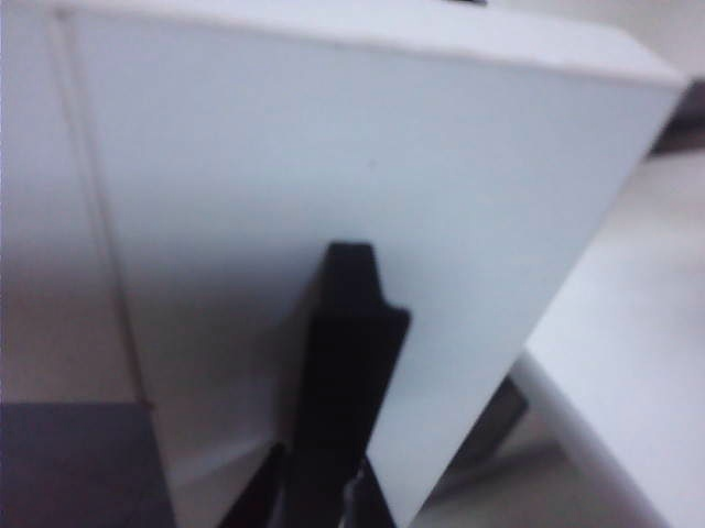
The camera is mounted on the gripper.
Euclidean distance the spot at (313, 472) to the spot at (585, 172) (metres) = 0.066
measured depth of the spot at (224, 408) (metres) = 0.092
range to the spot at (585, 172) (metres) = 0.081
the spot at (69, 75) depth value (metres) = 0.056
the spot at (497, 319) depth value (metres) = 0.100
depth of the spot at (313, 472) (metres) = 0.083
